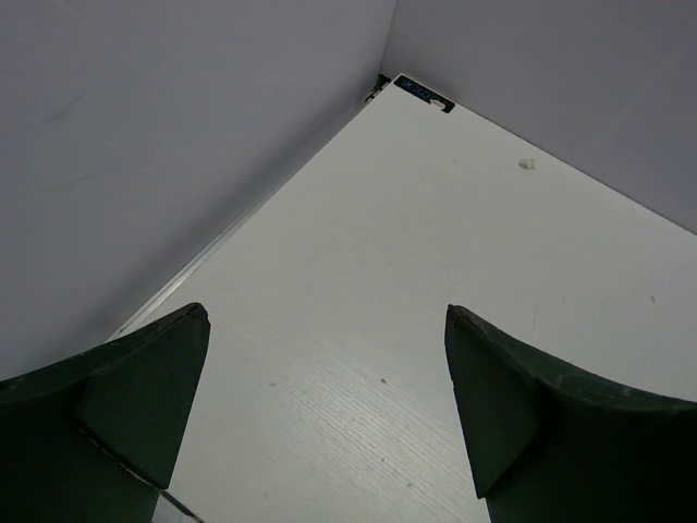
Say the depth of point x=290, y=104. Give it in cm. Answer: ~56.2 centimeters.
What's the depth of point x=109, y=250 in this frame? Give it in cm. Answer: ~41.2 centimeters.
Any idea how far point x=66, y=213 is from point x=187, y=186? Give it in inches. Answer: ~5.6 inches.
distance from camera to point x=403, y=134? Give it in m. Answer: ~0.677 meters.
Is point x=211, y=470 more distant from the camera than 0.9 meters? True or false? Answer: False.
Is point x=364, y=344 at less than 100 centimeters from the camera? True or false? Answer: True.
